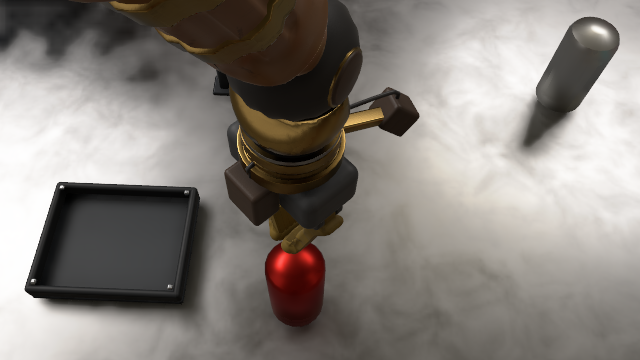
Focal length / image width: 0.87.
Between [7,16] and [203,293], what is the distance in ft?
1.69

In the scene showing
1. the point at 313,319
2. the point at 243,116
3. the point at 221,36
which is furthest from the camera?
the point at 313,319

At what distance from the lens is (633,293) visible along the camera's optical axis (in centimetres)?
60.8

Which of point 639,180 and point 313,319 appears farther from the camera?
point 639,180

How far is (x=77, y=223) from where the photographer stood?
628 millimetres

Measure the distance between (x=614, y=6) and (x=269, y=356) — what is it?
703 millimetres

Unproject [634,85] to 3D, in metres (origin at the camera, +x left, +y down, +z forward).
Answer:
(-0.423, -0.127, 0.753)

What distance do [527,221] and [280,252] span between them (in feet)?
1.02

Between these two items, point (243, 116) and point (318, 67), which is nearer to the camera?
point (318, 67)

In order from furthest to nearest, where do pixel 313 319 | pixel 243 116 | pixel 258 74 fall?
pixel 313 319 > pixel 243 116 > pixel 258 74

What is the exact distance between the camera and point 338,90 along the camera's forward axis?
0.28m

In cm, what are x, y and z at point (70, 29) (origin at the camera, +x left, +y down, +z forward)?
(35.0, -21.1, 78.5)

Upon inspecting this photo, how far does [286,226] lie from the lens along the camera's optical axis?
1.534ft

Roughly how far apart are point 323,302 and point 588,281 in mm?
292

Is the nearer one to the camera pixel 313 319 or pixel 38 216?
pixel 313 319

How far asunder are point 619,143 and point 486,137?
16.8 centimetres

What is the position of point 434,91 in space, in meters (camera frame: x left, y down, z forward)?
(-0.152, -0.117, 0.742)

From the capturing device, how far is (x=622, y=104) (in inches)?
29.01

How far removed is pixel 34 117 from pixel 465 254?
0.56 meters

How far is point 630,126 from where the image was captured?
71.9cm

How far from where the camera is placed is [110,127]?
704mm

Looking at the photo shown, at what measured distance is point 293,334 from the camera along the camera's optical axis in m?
0.58

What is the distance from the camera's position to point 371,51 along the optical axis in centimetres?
77.5
